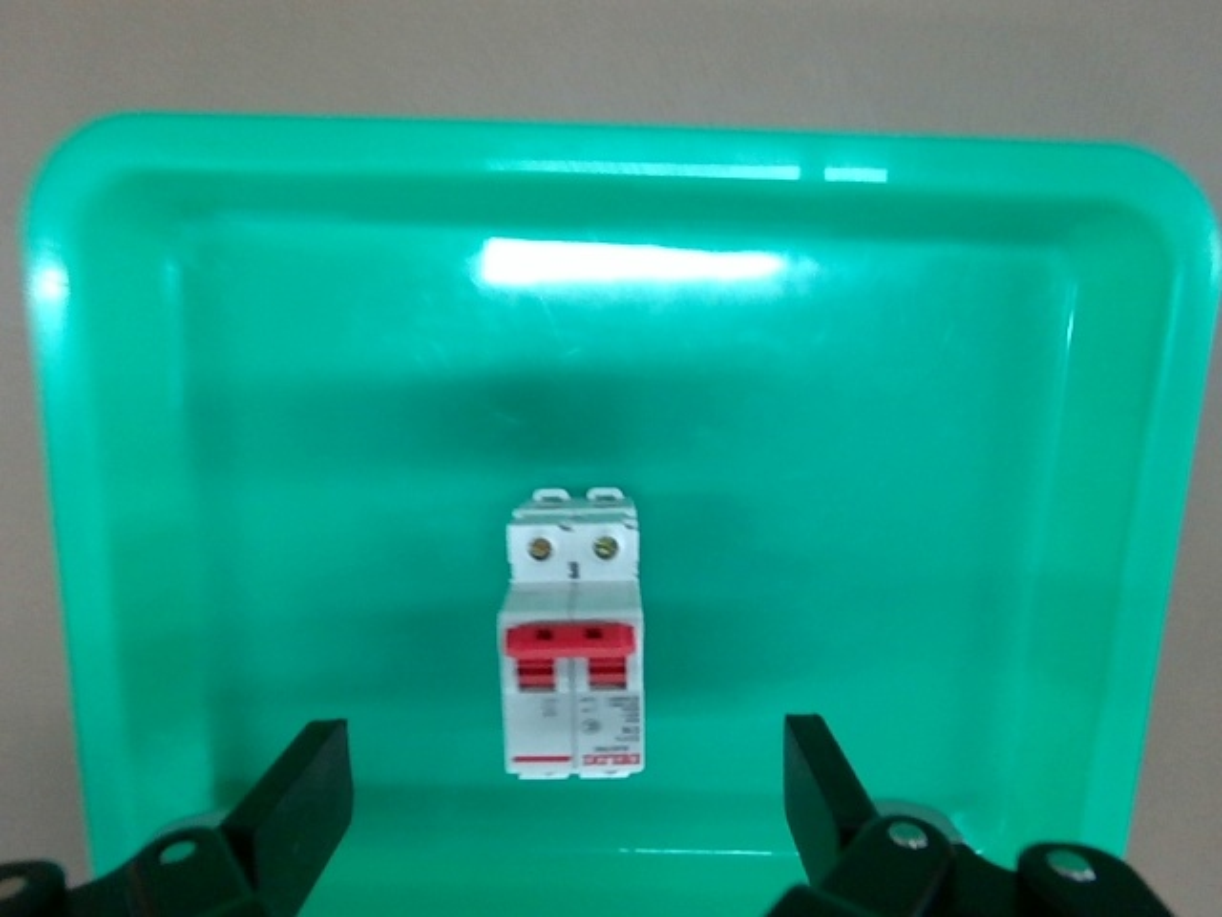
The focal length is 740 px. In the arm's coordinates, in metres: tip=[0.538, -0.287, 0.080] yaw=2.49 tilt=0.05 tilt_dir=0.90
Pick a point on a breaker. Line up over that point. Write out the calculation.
Breaker: at (569, 621)
Spot straight below the gripper: (571, 684)
Offset right in the picture: about 0.001 m
Offset up in the picture: about 0.017 m
Picture right, in the arm's axes = (cos(yaw), sin(yaw)) = (cos(2.49), sin(2.49)) = (-0.795, 0.606)
Picture up, in the arm's axes = (-sin(yaw), cos(yaw)) = (-0.606, -0.795)
Move = offset right * picture right + offset up * picture up = 0.001 * (-0.795, 0.606) + 0.017 * (-0.606, -0.795) = (-0.011, -0.013) m
Goal = tip + move = (0.538, -0.287) + (-0.011, -0.013) = (0.527, -0.300) m
Distance to move = sqrt((-0.011)^2 + (-0.013)^2) = 0.017 m
Lined up to begin with (within 0.02 m)? 0.017 < 0.02, so yes
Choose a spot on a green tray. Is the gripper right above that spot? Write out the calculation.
Green tray: at (884, 377)
Spot straight below the gripper: (571, 684)
Offset right in the picture: about 0.099 m
Offset up in the picture: about 0.072 m
Picture right, in the arm's axes = (cos(yaw), sin(yaw)) = (cos(2.49), sin(2.49)) = (-0.795, 0.606)
Picture up, in the arm's axes = (-sin(yaw), cos(yaw)) = (-0.606, -0.795)
Move = offset right * picture right + offset up * picture up = 0.099 * (-0.795, 0.606) + 0.072 * (-0.606, -0.795) = (-0.122, 0.003) m
Goal = tip + move = (0.538, -0.287) + (-0.122, 0.003) = (0.416, -0.284) m
Distance to move = sqrt((-0.122)^2 + 0.003^2) = 0.122 m
Lined up (within 0.02 m)? 0.122 >= 0.02, so no
